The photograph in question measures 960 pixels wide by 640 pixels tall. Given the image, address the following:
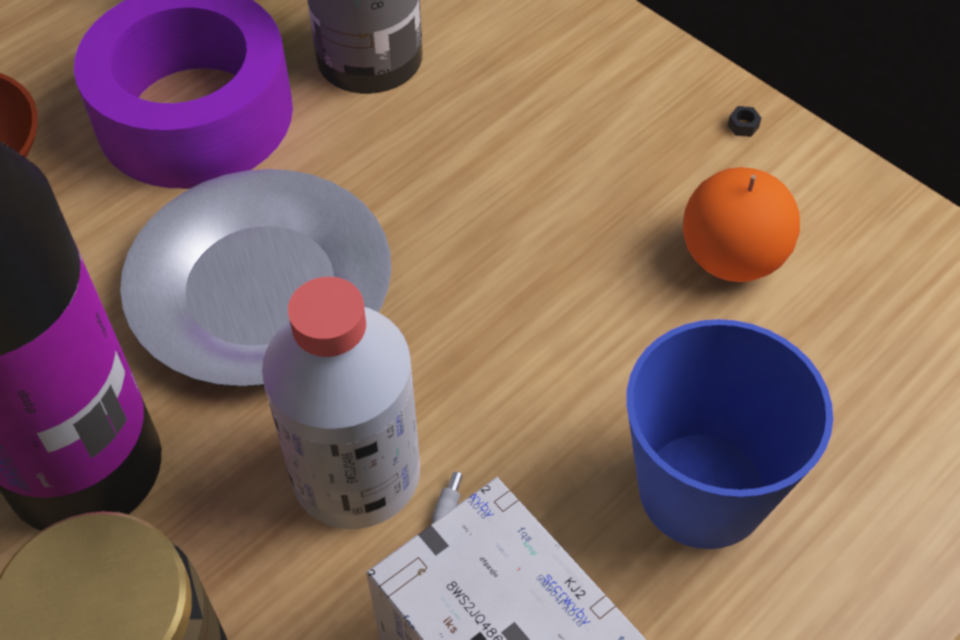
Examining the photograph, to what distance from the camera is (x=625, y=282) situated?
67.6 centimetres

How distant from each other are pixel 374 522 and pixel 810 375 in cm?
21.0

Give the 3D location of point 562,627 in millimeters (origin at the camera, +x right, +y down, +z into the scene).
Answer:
(32, 118, 489)

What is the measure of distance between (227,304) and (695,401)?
0.25 m

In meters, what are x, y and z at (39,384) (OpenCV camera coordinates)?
(-0.172, 0.025, 0.496)

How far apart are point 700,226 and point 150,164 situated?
0.989 ft

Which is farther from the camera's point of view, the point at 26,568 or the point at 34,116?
the point at 34,116

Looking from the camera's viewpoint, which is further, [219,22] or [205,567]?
[219,22]

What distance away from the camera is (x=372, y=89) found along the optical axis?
754mm

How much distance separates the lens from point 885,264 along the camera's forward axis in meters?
0.68

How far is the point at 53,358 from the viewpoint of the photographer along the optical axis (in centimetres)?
49.2

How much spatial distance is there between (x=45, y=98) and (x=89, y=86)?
76mm

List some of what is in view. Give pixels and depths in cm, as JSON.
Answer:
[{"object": "plate", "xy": [244, 267], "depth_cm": 67.8}]

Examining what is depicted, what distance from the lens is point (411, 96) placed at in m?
0.76

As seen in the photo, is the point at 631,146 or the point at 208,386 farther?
the point at 631,146

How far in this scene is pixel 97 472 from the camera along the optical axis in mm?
561

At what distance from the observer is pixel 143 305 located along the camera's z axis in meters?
0.65

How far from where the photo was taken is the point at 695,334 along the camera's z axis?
1.858 feet
